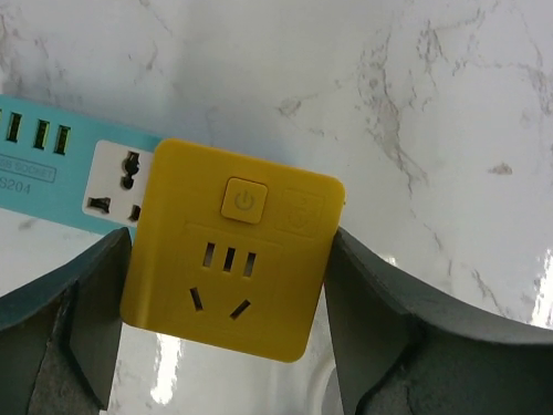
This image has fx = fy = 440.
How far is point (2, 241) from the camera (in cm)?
22.6
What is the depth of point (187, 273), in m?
0.129
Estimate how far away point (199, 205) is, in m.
0.129
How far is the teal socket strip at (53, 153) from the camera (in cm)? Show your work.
Actual span ≈ 4.6 cm
Opposite edges: (36, 216), (65, 111)
Span in the image = √((65 - 36)² + (216 - 111)²) = 109 px
Distance from the camera = focal length × actual span / span in the image = 440 × 4.6 / 109 = 18.6 cm
